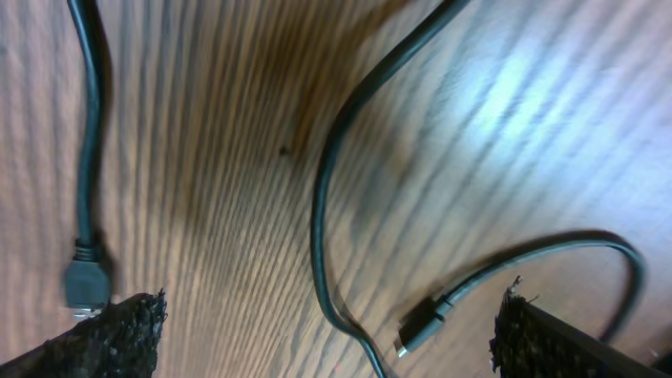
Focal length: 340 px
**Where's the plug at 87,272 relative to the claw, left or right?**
left

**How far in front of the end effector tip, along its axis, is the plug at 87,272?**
3.6 centimeters

